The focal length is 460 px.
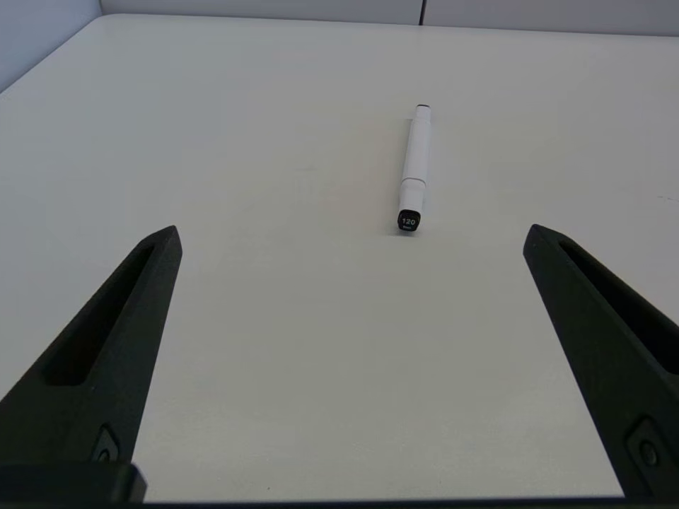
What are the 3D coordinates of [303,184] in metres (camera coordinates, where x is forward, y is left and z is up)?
(0.318, 0.026, 0.049)

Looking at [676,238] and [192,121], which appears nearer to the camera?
[676,238]

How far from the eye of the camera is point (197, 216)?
11.32 inches

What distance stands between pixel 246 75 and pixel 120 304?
16.68 inches

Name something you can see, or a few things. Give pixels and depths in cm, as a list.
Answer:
- marker (414, 168): 31.5 cm

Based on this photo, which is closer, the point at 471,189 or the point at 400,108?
the point at 471,189

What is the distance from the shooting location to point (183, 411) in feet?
0.624

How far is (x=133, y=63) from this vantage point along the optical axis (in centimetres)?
48.1

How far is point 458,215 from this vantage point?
300 millimetres

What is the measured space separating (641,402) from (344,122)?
0.348 meters

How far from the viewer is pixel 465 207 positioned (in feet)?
1.006

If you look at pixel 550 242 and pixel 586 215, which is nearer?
pixel 550 242

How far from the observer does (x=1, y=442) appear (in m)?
0.059

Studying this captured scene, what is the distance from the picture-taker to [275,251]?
266 mm

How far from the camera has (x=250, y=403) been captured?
0.194 metres

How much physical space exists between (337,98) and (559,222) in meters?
0.231

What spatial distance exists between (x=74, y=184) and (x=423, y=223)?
240 millimetres

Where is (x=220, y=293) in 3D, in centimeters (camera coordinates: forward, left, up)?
(24.0, 6.4, -2.0)
